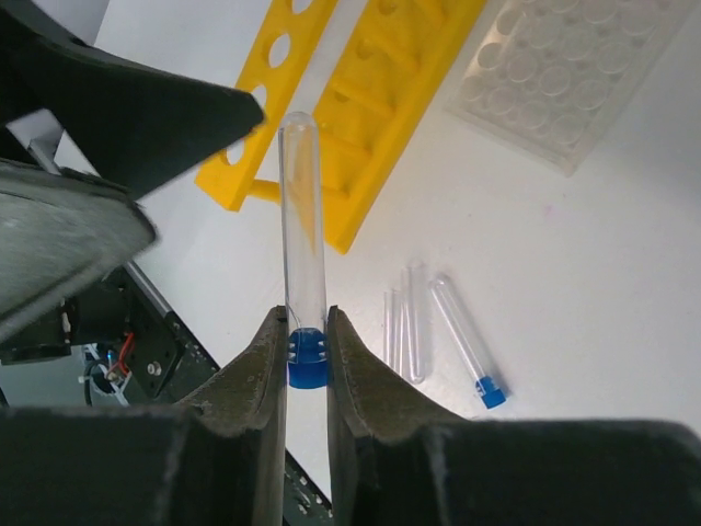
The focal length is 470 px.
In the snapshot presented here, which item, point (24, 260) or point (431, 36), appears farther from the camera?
point (431, 36)

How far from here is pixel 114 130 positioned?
182 millimetres

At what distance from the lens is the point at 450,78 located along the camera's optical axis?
310mm

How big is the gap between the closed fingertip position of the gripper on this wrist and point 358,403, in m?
0.073

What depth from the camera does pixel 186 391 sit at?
0.431 meters

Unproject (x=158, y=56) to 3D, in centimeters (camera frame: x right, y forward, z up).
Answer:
(-19.9, 47.1, 21.3)

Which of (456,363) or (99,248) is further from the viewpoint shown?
(456,363)

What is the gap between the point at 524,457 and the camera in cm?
3.3

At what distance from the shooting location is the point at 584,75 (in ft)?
0.886

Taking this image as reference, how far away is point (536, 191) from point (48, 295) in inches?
10.12

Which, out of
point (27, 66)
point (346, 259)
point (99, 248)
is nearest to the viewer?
point (99, 248)

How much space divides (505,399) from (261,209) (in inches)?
9.24

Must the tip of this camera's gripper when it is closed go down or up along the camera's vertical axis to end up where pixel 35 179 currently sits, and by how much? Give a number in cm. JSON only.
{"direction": "up", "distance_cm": 3.4}

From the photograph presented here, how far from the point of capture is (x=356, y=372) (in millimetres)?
93

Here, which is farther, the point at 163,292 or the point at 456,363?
the point at 163,292

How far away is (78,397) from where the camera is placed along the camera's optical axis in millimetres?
525

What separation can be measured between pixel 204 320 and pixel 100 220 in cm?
34.7

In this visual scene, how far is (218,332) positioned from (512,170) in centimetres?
27.6

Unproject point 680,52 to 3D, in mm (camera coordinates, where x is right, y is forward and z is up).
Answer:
(166, 249, 106)

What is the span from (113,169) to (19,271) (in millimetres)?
100

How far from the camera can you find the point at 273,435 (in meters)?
0.071

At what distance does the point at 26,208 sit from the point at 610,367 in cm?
27.6

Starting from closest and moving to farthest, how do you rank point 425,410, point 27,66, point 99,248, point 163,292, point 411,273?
point 425,410
point 99,248
point 27,66
point 411,273
point 163,292

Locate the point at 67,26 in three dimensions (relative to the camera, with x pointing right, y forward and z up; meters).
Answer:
(-0.350, 0.552, 0.292)

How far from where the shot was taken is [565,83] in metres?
0.275

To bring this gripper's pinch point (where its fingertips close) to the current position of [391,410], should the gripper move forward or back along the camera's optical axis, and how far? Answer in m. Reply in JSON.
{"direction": "back", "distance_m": 0.075}

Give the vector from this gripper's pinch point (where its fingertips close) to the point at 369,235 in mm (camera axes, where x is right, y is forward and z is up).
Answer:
(26, 191, 37)
